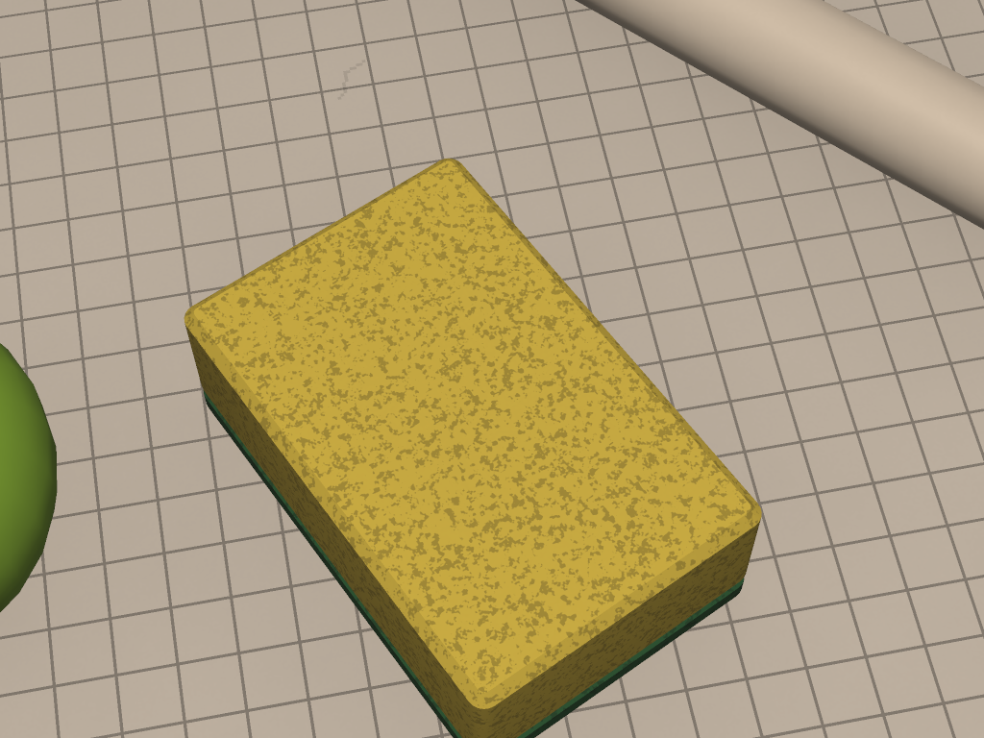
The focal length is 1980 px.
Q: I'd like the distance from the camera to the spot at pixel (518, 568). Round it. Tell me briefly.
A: Looks like 33 centimeters.
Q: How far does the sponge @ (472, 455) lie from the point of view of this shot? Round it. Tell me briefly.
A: Around 34 centimeters.
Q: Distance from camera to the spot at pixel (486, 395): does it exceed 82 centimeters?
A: no
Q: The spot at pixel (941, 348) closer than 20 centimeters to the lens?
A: no
